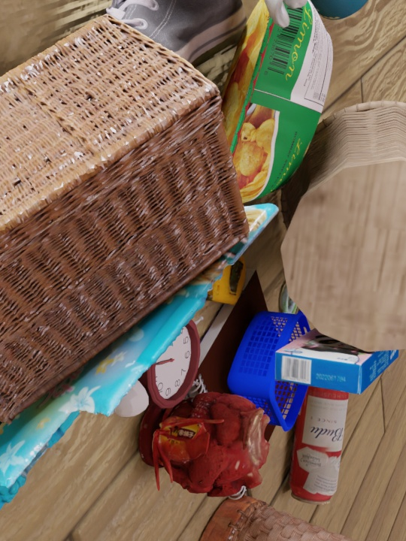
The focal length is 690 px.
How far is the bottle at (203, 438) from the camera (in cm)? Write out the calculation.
Endpoints: (139, 444), (268, 444)
True span ≈ 11.7 cm
Span in the image = 268 - 139 = 129 px
Distance from the camera = focal length × true span / span in the image = 690 × 11.7 / 129 = 62.6 cm
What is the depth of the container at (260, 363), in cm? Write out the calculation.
Endpoints: (271, 311), (271, 425)
True span ≈ 12.3 cm
Span in the image = 425 - 311 = 114 px
Distance from the camera = focal length × true span / span in the image = 690 × 12.3 / 114 = 74.4 cm
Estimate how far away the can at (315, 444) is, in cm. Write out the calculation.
Endpoints: (324, 389), (311, 502)
True span ≈ 15.7 cm
Span in the image = √((324 - 311)² + (502 - 389)²) = 114 px
Distance from the camera = focal length × true span / span in the image = 690 × 15.7 / 114 = 95.0 cm
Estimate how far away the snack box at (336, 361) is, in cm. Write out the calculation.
Endpoints: (276, 351), (383, 372)
True span ≈ 11.3 cm
Span in the image = √((383 - 276)² + (372 - 351)²) = 109 px
Distance from the camera = focal length × true span / span in the image = 690 × 11.3 / 109 = 71.5 cm
